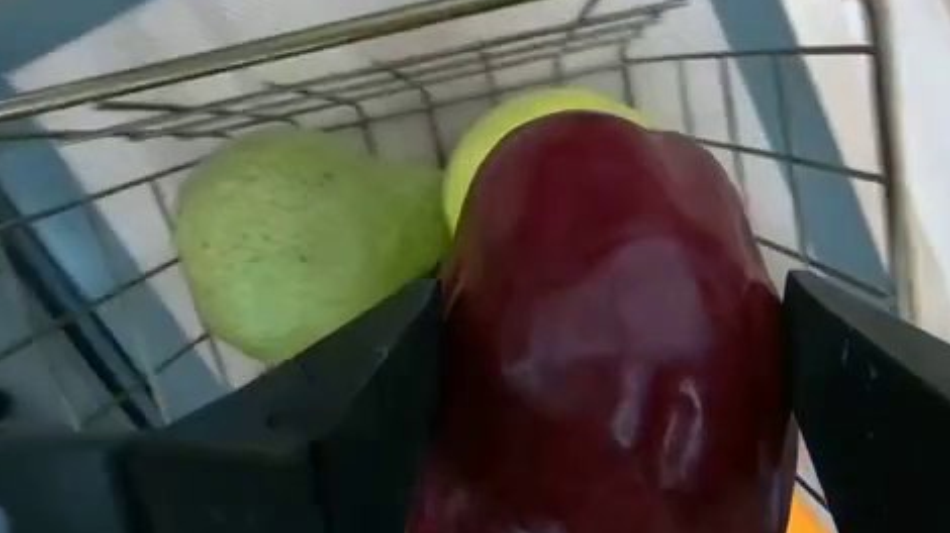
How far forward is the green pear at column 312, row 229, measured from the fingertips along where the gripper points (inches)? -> About 3.0 in, forward only.
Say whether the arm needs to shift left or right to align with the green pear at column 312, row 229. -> Left, that's it.
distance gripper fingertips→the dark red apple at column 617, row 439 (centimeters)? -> 2.6 cm.
